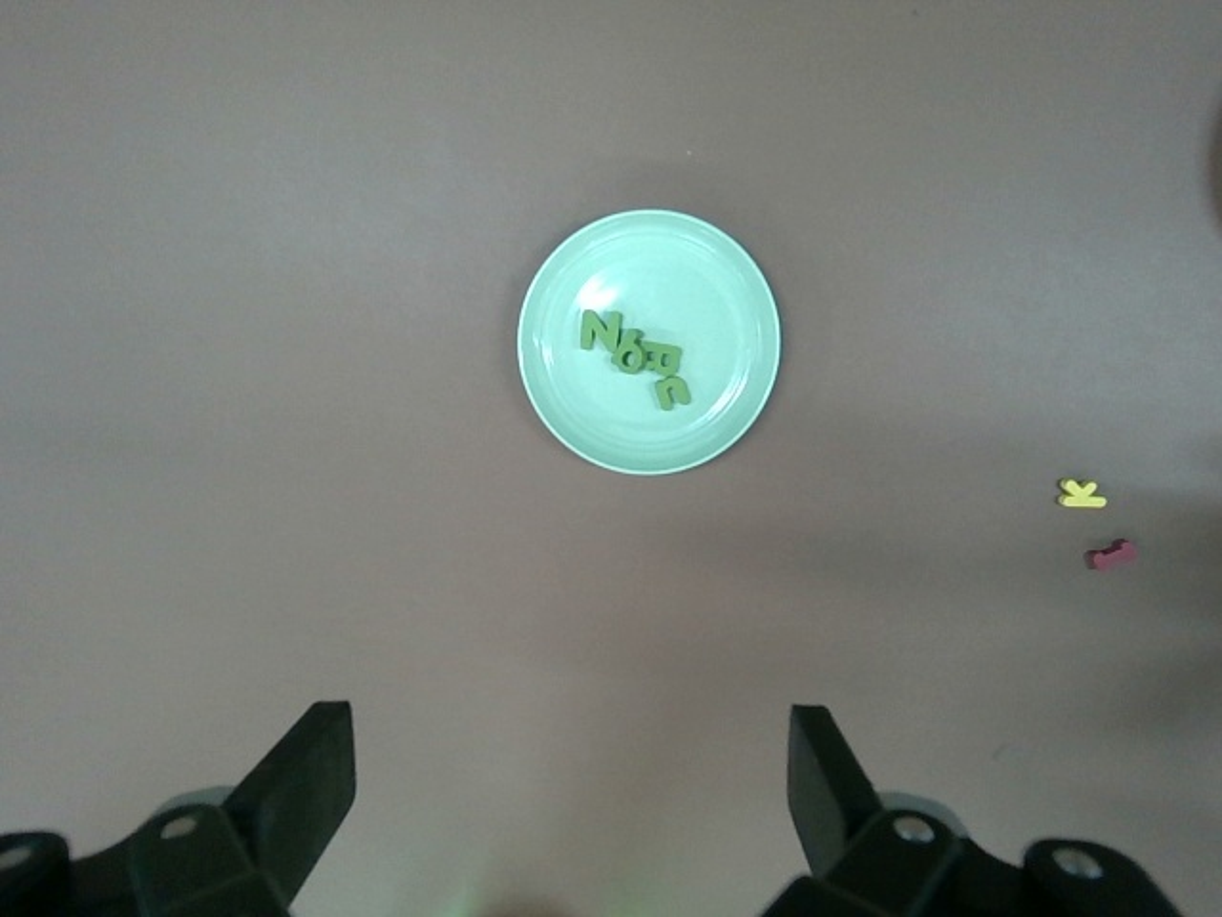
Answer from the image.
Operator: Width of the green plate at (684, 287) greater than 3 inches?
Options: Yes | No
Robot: Yes
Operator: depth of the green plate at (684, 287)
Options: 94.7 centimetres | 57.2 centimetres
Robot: 57.2 centimetres
